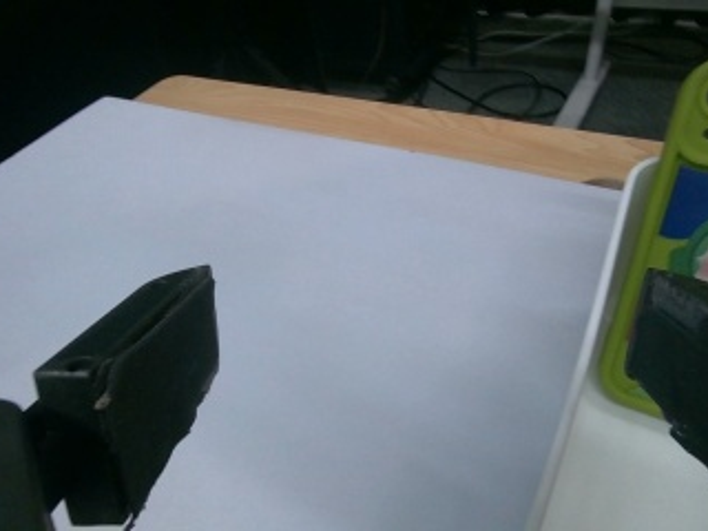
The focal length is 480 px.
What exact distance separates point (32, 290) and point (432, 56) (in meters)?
1.685

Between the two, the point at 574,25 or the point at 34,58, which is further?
the point at 574,25

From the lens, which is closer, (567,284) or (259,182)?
(567,284)

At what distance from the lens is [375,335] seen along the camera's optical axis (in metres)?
0.279

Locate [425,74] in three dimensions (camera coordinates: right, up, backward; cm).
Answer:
(26.4, 70.1, -174.5)

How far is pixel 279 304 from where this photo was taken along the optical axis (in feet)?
1.010

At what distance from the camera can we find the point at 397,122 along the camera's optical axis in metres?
0.468

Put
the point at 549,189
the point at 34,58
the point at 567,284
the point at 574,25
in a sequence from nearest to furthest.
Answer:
the point at 567,284 → the point at 549,189 → the point at 34,58 → the point at 574,25

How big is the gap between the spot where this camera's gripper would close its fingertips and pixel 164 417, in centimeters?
5.9

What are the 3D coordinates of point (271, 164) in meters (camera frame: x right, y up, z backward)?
(-0.071, 0.087, -0.417)

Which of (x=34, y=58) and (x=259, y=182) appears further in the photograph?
(x=34, y=58)

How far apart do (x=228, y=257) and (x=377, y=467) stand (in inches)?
7.29

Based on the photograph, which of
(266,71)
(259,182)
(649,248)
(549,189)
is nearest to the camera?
(649,248)

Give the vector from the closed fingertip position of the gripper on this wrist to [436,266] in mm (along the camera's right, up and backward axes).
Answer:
(40, 6, -194)

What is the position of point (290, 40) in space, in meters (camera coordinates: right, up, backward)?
(-0.189, 0.679, -1.455)

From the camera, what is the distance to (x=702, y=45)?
1.605 metres

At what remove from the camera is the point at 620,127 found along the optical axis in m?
1.407

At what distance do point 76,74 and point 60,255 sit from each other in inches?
38.92

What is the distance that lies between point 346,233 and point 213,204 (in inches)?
4.76

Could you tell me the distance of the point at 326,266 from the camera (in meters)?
0.323

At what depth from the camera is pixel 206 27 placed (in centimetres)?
144.9

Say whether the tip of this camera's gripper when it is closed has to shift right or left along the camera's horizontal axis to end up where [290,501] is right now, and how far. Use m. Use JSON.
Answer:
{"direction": "left", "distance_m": 0.042}

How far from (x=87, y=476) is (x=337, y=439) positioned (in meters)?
0.189

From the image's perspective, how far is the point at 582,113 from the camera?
141.3cm

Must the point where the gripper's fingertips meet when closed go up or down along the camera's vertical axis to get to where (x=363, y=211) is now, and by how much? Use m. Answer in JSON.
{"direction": "up", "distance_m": 0.046}

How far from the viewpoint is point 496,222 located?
324 mm
